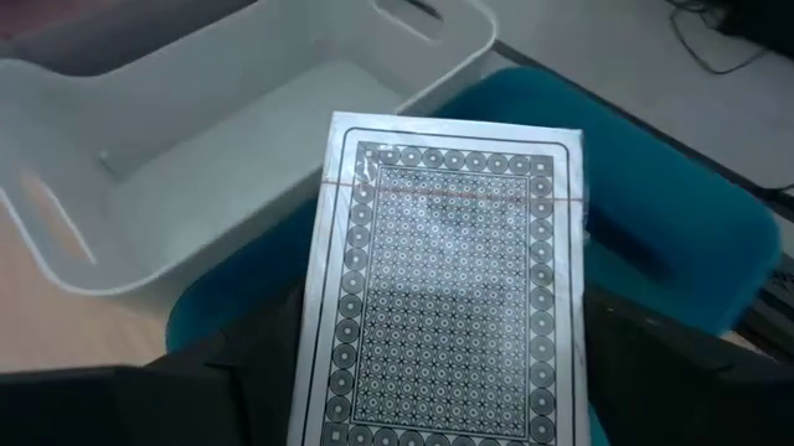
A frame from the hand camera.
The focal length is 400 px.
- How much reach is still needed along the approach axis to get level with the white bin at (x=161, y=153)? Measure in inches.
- Approximately 5.6 inches.
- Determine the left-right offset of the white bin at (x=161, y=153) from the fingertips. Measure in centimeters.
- 15.2 centimeters to the left.
